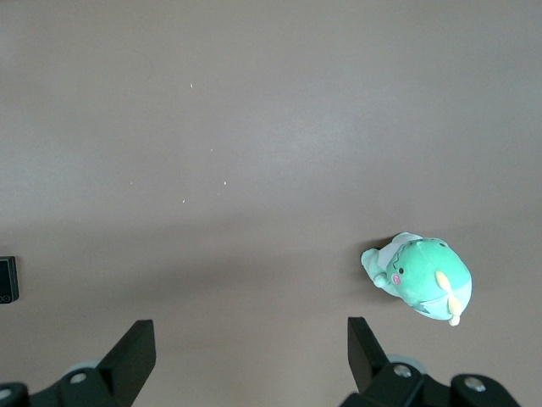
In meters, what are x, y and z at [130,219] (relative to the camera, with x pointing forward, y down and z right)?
(0.588, 0.026, -0.256)

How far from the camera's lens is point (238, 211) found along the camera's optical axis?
590 mm

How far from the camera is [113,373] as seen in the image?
11.4cm

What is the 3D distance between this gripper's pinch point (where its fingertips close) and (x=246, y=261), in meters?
0.44

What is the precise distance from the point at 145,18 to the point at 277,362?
25.92 inches

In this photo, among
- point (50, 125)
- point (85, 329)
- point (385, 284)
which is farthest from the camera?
point (85, 329)

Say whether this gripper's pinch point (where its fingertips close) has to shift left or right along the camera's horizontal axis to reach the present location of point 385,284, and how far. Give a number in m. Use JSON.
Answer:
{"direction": "right", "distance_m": 0.186}

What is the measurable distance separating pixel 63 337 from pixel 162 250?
0.25 meters

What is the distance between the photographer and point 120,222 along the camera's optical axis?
58.8 cm

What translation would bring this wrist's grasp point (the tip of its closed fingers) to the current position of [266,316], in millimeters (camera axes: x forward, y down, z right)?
(445, 148, -2)

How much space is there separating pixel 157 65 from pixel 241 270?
0.39m

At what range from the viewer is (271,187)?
1.926 ft

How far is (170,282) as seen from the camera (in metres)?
0.60

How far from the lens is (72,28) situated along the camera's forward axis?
551mm

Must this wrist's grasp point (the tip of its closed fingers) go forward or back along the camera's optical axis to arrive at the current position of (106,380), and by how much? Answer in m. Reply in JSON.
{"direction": "back", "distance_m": 0.051}

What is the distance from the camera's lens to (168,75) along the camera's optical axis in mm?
563

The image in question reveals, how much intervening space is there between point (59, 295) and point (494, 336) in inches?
32.24

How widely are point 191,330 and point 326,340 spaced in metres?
0.25

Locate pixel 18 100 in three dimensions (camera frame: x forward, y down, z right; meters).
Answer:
(0.563, -0.181, -0.442)

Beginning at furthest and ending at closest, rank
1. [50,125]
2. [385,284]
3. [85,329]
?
[85,329], [50,125], [385,284]

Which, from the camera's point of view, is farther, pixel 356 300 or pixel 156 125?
pixel 356 300

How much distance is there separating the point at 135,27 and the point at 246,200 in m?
0.35

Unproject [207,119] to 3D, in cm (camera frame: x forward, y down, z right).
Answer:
(57.2, -14.8, -11.4)

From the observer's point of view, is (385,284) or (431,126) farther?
(431,126)

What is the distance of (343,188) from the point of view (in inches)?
23.16

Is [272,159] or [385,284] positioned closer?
[385,284]

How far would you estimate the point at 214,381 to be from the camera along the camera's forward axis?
62.0 cm
